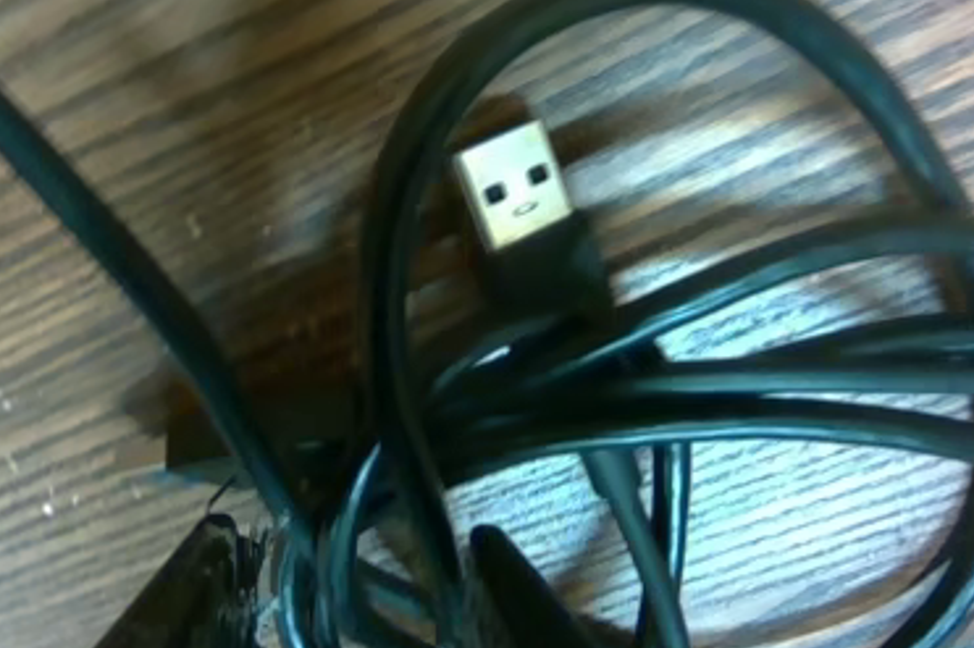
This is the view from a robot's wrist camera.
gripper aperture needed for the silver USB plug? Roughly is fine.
approx. 11mm

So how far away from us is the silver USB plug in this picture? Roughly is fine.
approx. 102mm

